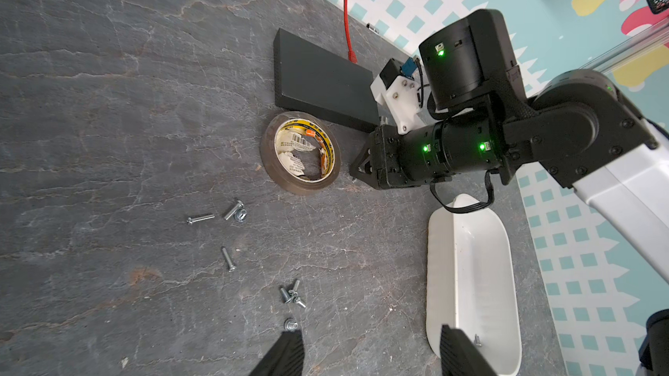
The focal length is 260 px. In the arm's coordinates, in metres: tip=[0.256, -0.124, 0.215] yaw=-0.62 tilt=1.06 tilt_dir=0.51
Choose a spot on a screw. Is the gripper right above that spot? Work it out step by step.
Screw: pixel (228, 258)
Where the gripper would land: (238, 337)
Gap right in the picture ≈ -0.023 m
Gap up in the picture ≈ 0.065 m
Picture right, in the arm's axes = (cos(yaw), sin(yaw)) = (cos(-0.62), sin(-0.62)) = (0.814, -0.581)
Picture up, in the arm's axes = (-sin(yaw), cos(yaw)) = (0.581, 0.814)
Move = gap right × picture right + gap up × picture up = -0.023 × (0.814, -0.581) + 0.065 × (0.581, 0.814) = (0.019, 0.066) m
Target = tip + move = (0.256, -0.124) + (0.019, 0.066) = (0.275, -0.058) m
Length of the move = √(0.019² + 0.066²) = 0.069 m
Lined up (within 0.02 m)? 0.069 ≥ 0.02, so no
